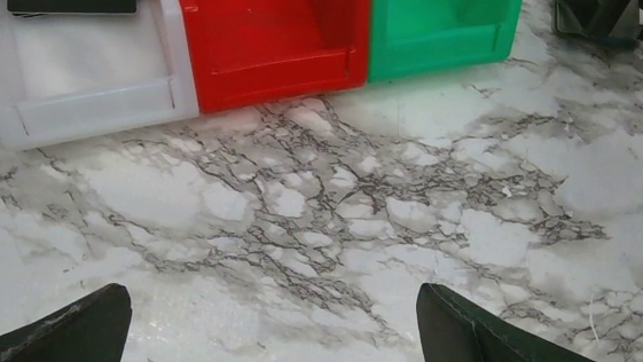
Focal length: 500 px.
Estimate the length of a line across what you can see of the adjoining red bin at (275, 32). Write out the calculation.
Real size ≈ 12.0 cm
Edge pixels: (186, 33), (371, 0)
Size in the image = √((371 - 186)² + (33 - 0)²) = 188 px
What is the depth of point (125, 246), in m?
0.326
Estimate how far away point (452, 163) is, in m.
0.384
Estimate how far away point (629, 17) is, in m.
0.430
